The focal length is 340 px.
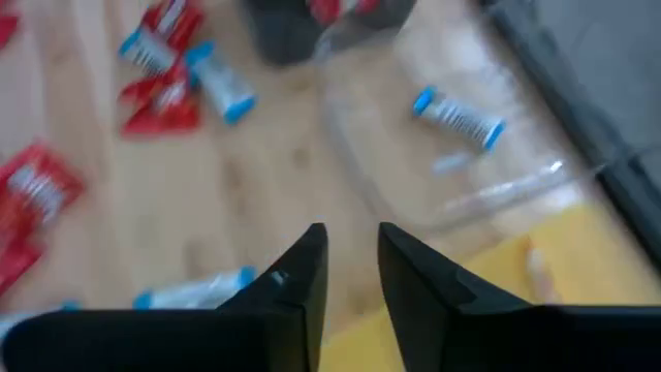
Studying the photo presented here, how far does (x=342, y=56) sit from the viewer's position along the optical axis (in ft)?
1.227

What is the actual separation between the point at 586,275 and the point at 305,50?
353 mm

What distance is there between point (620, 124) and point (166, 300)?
0.473 metres

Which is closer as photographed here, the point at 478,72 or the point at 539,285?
the point at 539,285

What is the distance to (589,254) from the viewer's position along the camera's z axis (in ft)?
1.056

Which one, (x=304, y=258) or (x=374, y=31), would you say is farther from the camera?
(x=374, y=31)

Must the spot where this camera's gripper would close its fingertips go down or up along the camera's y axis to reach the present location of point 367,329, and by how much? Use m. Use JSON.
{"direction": "down", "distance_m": 0.103}

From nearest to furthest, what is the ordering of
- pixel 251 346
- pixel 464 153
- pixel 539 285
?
pixel 251 346, pixel 539 285, pixel 464 153

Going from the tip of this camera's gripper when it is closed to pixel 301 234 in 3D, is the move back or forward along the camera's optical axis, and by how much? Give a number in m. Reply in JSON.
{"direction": "forward", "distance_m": 0.195}

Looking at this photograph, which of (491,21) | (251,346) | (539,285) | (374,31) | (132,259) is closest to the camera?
(251,346)

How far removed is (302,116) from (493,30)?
26.4 cm

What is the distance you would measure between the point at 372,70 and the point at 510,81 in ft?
0.529

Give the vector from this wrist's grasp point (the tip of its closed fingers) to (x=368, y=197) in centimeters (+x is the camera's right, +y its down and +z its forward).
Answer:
(2.7, -0.5, 21.2)

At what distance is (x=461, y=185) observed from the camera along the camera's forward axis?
334 mm

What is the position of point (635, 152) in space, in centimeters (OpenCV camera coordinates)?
(31.7, -3.2, 34.4)

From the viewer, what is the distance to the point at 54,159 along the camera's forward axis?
0.998ft

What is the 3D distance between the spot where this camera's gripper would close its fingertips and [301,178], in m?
0.217

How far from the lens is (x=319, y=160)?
1.082 ft

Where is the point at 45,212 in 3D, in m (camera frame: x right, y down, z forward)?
(-0.244, 0.025, 0.287)

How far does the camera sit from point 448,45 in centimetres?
39.3

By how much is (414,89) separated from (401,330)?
32.2 centimetres

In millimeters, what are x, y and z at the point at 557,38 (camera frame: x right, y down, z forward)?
(266, -169, 388)

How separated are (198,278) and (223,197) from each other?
0.073 metres

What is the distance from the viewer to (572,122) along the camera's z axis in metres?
0.357

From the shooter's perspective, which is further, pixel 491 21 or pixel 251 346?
pixel 491 21

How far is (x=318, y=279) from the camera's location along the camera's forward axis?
0.071m

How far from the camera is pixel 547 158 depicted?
13.93 inches
